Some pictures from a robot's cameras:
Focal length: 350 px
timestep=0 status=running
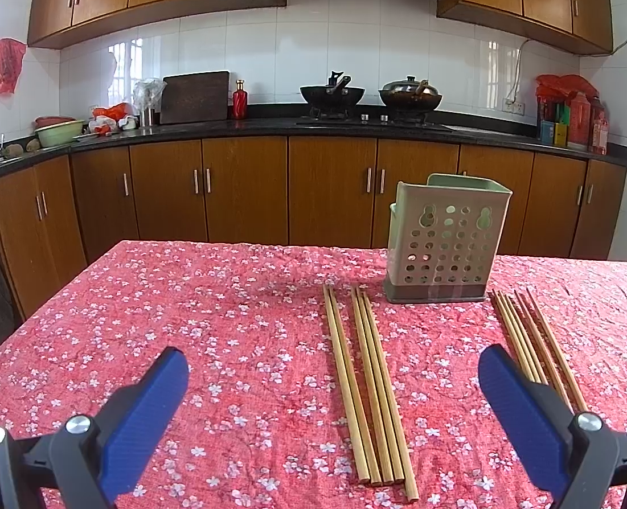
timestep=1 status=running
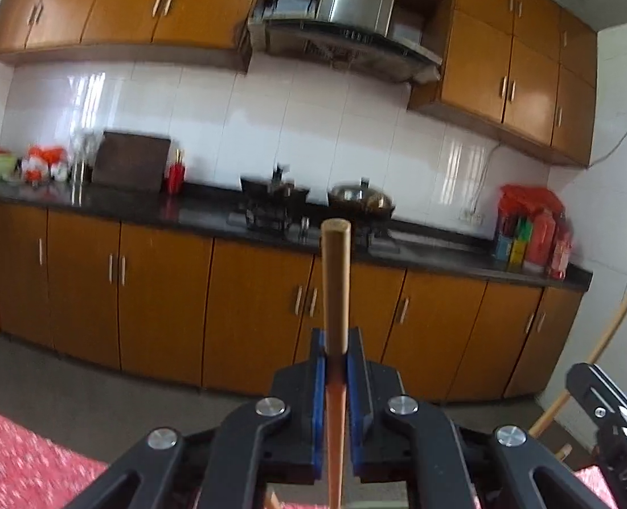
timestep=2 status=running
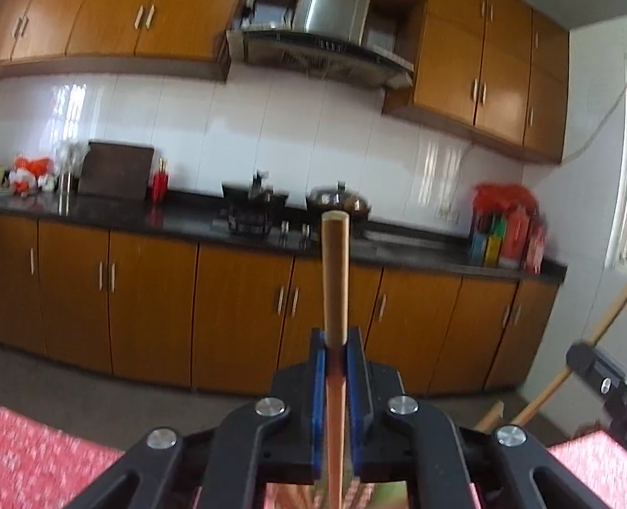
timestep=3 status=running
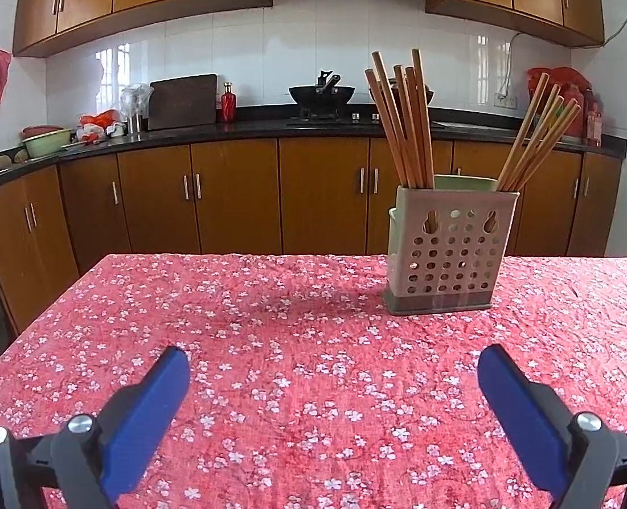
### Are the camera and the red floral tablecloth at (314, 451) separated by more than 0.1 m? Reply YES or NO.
YES

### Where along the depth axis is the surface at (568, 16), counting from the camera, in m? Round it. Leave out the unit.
1.2

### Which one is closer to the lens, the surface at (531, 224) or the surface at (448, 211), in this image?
surface at (448, 211)

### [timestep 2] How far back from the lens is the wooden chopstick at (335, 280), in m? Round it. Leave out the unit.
0.1

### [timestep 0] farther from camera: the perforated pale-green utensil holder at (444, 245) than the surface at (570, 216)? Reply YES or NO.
NO

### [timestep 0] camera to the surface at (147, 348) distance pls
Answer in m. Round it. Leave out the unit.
0.3

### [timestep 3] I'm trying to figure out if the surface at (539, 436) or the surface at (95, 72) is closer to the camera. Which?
surface at (539, 436)

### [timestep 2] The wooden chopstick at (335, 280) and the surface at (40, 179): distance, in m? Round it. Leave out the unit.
2.1

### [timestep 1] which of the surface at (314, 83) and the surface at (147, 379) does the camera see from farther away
surface at (314, 83)

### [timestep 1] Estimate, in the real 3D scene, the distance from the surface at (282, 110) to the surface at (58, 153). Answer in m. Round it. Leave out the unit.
1.3

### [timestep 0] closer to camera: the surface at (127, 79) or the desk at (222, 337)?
desk at (222, 337)

